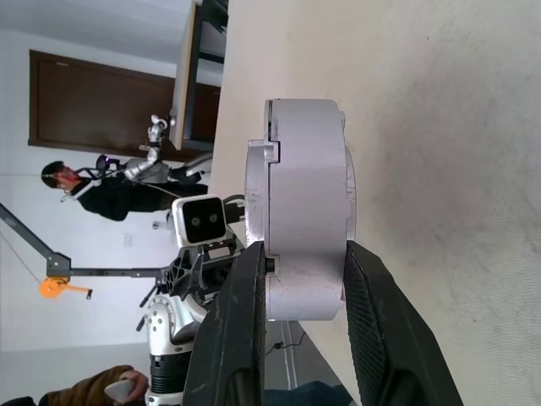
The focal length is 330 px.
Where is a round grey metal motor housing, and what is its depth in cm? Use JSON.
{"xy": [301, 206], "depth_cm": 9.2}
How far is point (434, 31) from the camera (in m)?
0.17
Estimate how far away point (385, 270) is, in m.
0.08
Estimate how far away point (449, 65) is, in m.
0.16
